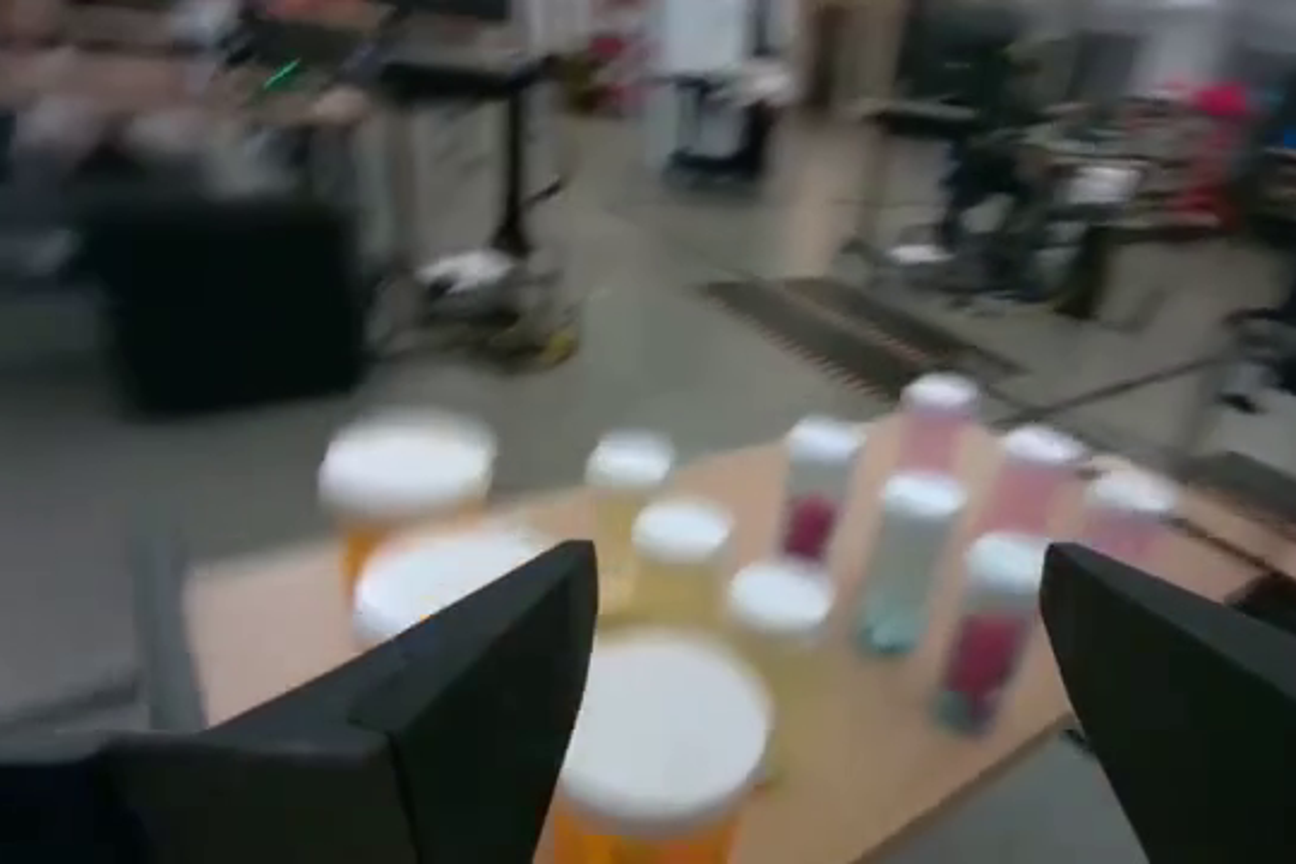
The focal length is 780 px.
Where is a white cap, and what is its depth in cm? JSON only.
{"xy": [406, 464], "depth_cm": 22.1}
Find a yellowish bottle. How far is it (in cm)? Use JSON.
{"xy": [685, 524], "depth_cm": 22.9}
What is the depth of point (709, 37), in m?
5.553
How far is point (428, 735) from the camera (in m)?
0.062
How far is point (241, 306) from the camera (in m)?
2.171
